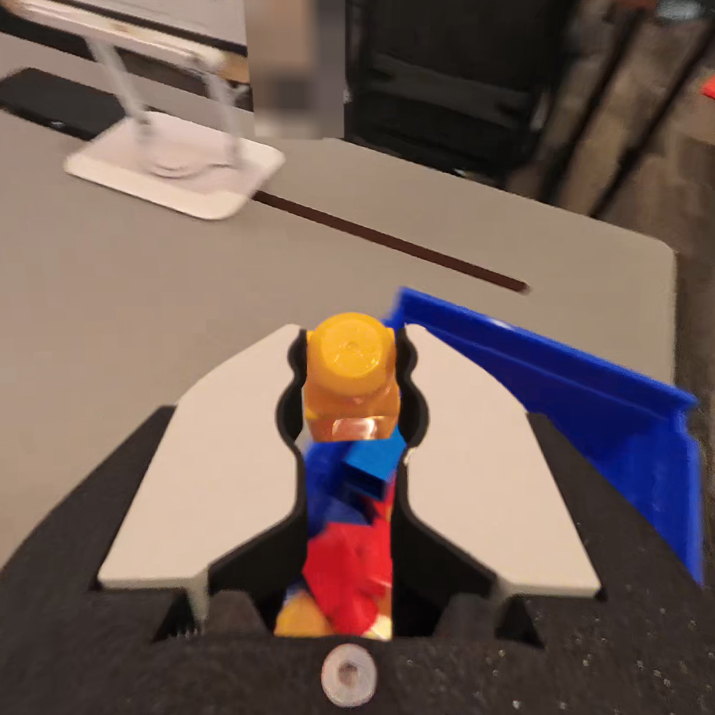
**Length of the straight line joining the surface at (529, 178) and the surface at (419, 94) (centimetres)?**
roughly 99.8 centimetres

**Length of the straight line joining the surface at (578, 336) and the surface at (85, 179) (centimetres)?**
roughly 58.4 centimetres

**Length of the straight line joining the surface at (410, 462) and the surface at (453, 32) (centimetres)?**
roughly 123.1 centimetres

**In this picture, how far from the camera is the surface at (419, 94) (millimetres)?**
roughly 1170 millimetres

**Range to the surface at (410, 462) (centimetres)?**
roughly 8.1 centimetres

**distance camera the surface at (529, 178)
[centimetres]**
roughly 197.0 centimetres

